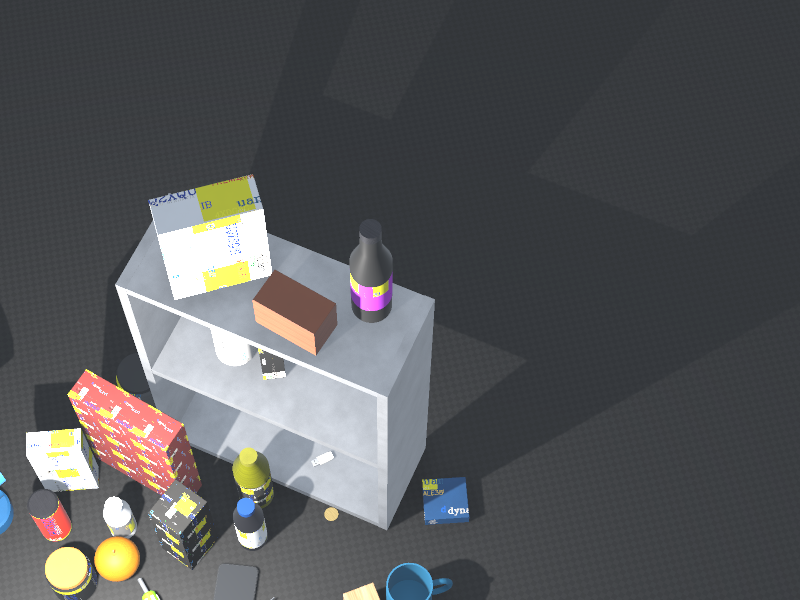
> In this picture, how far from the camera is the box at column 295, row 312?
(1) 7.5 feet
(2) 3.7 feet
1
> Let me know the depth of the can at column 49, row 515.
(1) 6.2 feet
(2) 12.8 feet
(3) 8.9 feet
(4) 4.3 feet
3
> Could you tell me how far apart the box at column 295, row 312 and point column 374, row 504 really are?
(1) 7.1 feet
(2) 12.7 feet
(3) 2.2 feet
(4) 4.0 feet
3
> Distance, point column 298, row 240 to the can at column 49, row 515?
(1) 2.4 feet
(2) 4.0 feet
1
